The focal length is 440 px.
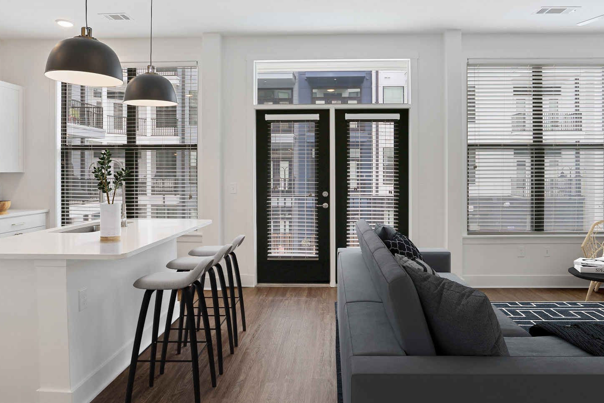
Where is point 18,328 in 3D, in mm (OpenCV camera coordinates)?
(-1532, 684, 2468)

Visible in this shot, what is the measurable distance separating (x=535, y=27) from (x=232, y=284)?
4.15 metres

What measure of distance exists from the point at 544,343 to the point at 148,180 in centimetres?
448

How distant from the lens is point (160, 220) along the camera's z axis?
4044mm

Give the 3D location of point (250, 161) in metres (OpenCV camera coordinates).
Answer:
(-0.60, -0.47, 5.07)

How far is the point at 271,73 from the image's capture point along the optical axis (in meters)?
5.17

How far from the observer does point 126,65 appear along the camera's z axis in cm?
519

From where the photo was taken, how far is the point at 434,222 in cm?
500

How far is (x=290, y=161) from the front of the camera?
5133 mm

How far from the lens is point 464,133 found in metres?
4.84

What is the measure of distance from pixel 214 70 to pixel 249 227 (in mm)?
1840

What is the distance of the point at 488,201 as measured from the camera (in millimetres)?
4990

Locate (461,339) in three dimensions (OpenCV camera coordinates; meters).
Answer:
(0.59, 0.51, 1.63)

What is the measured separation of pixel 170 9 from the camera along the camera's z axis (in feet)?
13.8

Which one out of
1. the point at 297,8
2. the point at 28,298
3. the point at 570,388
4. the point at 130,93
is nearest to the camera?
the point at 570,388

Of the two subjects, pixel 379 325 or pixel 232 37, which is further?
pixel 232 37

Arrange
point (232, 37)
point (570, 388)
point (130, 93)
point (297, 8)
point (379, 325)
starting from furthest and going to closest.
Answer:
point (232, 37)
point (297, 8)
point (130, 93)
point (379, 325)
point (570, 388)

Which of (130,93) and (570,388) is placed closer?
(570,388)

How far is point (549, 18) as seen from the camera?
4.29 meters

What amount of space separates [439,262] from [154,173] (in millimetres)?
3424

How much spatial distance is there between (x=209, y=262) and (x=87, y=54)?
4.51 ft

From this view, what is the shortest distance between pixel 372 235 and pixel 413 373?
1201 millimetres
